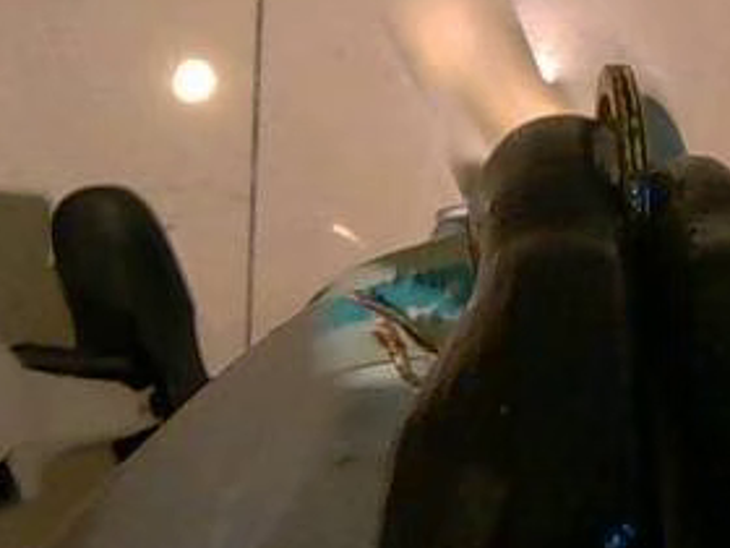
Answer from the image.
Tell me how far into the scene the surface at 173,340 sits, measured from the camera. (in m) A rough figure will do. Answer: 0.65 meters
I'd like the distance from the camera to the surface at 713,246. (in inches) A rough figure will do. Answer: 3 inches
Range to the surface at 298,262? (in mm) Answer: 635 millimeters
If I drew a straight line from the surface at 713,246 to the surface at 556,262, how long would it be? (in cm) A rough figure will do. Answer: 1 centimeter
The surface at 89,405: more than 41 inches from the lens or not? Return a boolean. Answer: false
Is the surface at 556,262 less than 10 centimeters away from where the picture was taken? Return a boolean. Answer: true
